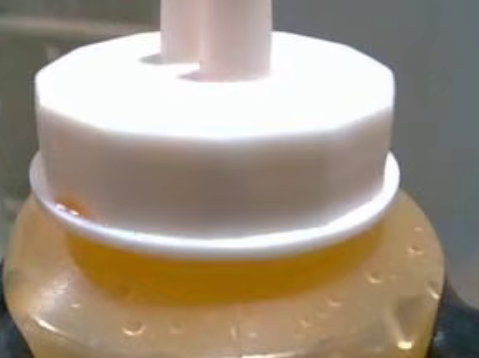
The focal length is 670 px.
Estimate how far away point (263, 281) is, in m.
0.058
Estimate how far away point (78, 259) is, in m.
0.062
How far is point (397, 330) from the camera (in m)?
0.060
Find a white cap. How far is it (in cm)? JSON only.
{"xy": [232, 142], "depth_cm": 5.4}
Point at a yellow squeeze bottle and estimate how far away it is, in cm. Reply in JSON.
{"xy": [225, 269], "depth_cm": 5.7}
